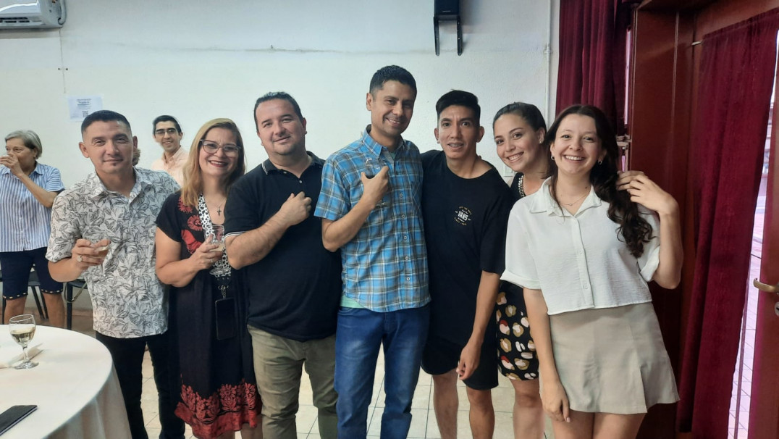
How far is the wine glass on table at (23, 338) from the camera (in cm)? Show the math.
Opposite edges: (20, 314), (28, 368)
True size ≈ 16.5 cm
Size in the image = √((28 − 20)² + (368 − 314)²) = 55 px
Focal length ≈ 480 px
Distance from the camera = focal length × true size / size in the image = 480 × 16.5 / 55 = 144.0 cm
